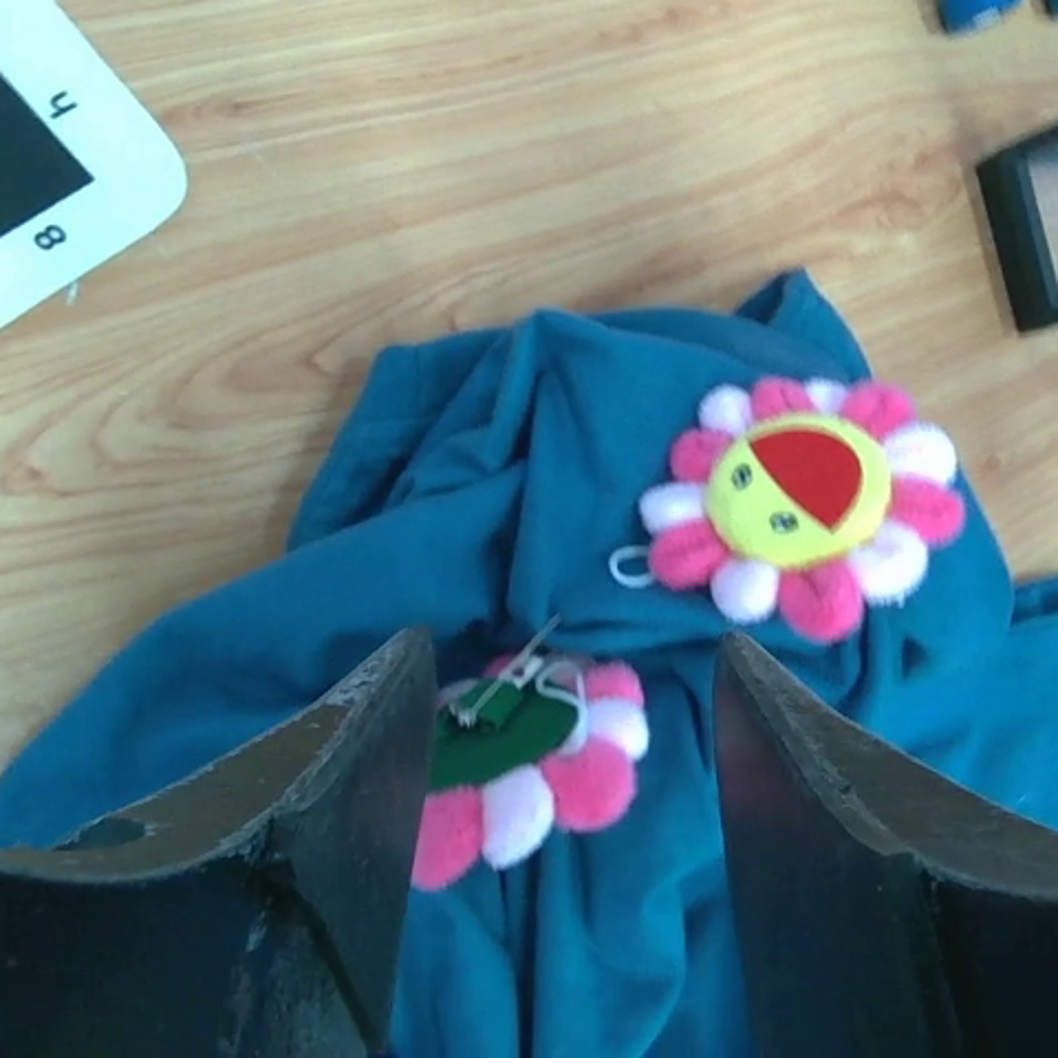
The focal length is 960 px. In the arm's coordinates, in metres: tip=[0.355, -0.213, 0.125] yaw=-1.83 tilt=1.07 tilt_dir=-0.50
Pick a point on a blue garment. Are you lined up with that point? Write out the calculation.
Blue garment: at (499, 457)
Where the gripper would land if lowered straight down: (402, 652)
Error right in the image ≈ 0.011 m
Error up in the image ≈ 0.044 m
Image right, in the arm's axes = (cos(yaw), sin(yaw)) = (cos(-1.83), sin(-1.83)) = (-0.256, -0.967)
Image up, in the arm's axes = (-sin(yaw), cos(yaw)) = (0.967, -0.256)
Move = error right * image right + error up * image up = 0.011 * (-0.256, -0.967) + 0.044 * (0.967, -0.256) = (0.040, -0.022) m
Target = tip + move = (0.355, -0.213) + (0.040, -0.022) = (0.395, -0.235) m
Distance to move = sqrt(0.040^2 + (-0.022)^2) = 0.046 m
Lined up (within 0.02 m)? 0.046 >= 0.02, so no
